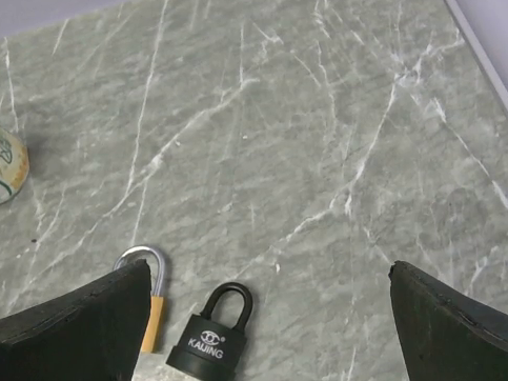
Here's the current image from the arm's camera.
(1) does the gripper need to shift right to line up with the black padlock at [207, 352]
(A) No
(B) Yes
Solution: (A) No
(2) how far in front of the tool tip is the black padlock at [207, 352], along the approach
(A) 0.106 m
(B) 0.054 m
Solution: (B) 0.054 m
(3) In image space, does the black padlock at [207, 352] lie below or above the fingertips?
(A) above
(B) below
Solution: (B) below
